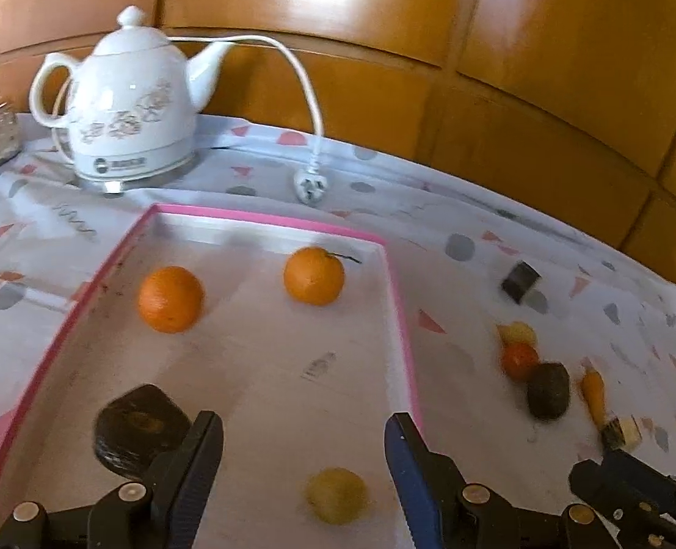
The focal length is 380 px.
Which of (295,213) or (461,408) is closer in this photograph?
(461,408)

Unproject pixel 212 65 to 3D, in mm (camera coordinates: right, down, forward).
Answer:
(-124, -224, 334)

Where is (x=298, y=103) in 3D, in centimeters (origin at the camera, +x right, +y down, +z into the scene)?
(-4.6, -22.4, 45.1)

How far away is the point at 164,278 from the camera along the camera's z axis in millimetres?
192

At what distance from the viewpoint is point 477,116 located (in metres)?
0.438

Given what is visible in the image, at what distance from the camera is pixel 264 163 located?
0.427m

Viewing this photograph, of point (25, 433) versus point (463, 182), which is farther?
point (463, 182)

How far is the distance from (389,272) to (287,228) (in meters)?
0.085

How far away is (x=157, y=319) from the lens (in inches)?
7.44

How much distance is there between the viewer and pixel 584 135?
0.420m

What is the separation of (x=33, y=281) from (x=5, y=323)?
4.5cm

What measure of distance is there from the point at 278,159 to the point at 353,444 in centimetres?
36.2

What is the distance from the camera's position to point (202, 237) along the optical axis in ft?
0.925

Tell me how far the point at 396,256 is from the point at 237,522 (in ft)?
0.813

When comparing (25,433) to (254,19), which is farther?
(254,19)

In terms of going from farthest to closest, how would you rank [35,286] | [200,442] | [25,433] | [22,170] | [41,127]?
1. [41,127]
2. [22,170]
3. [35,286]
4. [25,433]
5. [200,442]

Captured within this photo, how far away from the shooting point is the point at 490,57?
15.22 inches

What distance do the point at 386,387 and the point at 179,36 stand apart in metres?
0.496

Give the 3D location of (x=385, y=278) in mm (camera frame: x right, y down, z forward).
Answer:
(33, 3, 263)

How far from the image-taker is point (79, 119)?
28.5 centimetres

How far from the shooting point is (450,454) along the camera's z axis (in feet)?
0.621

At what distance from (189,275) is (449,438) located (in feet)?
0.586

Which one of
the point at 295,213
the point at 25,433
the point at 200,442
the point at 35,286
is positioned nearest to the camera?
the point at 200,442
